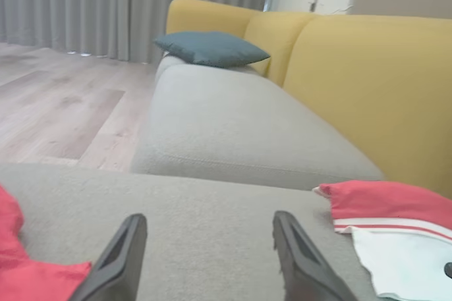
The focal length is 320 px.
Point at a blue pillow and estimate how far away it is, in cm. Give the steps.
Location: (217, 49)
Endpoints: (164, 49), (261, 49)
Size in pixels = 261 - 164 = 97 px
Physical size ~ 52.0 cm
Distance from the camera = focal length * physical size / size in pixels = 320 * 52.0 / 97 = 171.5 cm
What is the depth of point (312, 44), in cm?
131.2
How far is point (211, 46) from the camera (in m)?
1.623
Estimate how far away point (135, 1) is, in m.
3.240
